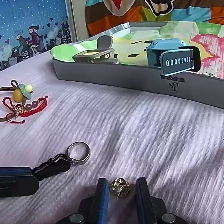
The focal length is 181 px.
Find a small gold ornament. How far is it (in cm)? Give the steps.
Position in the image: (119, 186)
Edges: (112, 181), (128, 193)
Apparent span = sqrt((128 - 112)^2 + (193 - 181)^2) = 20 px
True span: about 1.3 cm
Depth = focal length * true span / apparent span = 181 * 1.3 / 20 = 11.8 cm
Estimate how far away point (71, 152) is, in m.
0.14
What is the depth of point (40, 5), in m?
0.78
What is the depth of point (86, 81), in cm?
22.1
